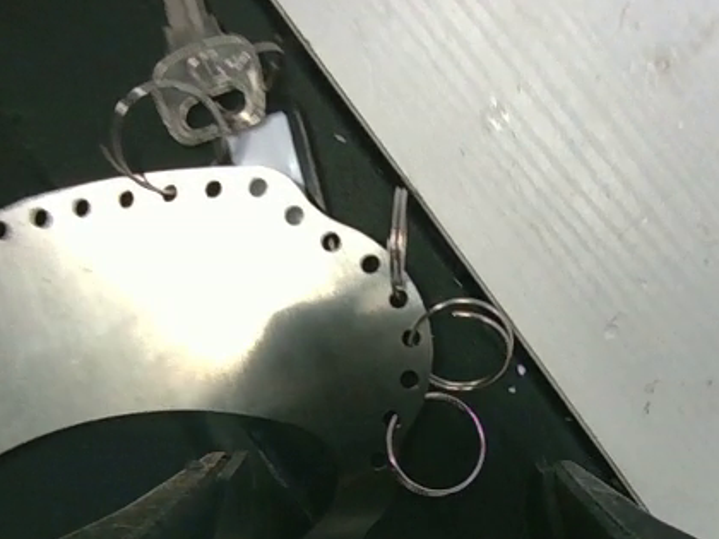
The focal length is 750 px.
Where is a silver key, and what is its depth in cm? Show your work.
Location: (207, 67)
Edges: (165, 57), (259, 57)
Size in the image = 259 − 165 = 94 px
Physical size ≈ 2.1 cm
Depth = focal length × physical size / size in the image = 750 × 2.1 / 94 = 16.8 cm
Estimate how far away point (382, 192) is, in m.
0.167
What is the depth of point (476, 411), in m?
0.171
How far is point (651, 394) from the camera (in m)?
0.169
